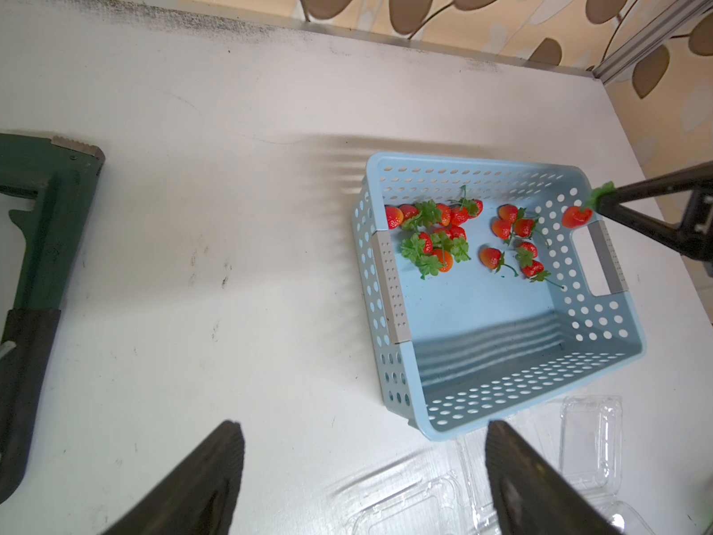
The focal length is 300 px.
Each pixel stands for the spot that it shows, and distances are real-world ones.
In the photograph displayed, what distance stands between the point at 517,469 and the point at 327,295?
225mm

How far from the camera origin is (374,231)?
244mm

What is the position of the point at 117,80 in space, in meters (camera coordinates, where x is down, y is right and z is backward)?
(-0.157, -0.214, -0.273)

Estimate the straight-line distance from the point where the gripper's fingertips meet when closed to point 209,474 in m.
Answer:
0.044

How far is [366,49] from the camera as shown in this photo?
39.7cm

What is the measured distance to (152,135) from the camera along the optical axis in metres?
0.271

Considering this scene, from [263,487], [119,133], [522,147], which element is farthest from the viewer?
[522,147]

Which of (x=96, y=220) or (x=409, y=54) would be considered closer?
(x=96, y=220)

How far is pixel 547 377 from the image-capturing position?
11.30 inches

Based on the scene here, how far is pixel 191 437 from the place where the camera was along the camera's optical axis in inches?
8.85

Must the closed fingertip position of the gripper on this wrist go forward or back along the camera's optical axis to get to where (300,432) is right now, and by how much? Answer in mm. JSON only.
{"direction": "forward", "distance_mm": 155}

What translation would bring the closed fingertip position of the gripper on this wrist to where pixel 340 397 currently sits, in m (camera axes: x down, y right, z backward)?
(0.059, -0.017, -0.173)

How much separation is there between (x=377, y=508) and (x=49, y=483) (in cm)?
22.9

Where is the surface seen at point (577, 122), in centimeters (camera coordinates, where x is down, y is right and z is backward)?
(-25.3, 41.3, -54.3)

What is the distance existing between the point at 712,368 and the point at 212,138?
815mm

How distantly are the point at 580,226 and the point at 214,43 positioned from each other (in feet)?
1.496

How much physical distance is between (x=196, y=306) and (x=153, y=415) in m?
0.077

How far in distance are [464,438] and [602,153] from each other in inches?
22.21

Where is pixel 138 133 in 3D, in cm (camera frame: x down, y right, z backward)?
(-11.0, -19.1, -26.7)

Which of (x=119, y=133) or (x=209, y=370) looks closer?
(x=209, y=370)

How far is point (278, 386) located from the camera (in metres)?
0.254

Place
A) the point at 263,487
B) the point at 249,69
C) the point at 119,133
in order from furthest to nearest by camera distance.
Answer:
the point at 249,69
the point at 119,133
the point at 263,487

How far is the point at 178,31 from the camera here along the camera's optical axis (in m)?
0.306

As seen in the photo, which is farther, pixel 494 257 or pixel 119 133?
pixel 494 257

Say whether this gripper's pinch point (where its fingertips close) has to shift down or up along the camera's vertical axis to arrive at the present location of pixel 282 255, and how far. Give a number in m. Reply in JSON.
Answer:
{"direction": "up", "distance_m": 0.060}

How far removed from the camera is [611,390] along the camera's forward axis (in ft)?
1.278

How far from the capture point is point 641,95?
606 millimetres
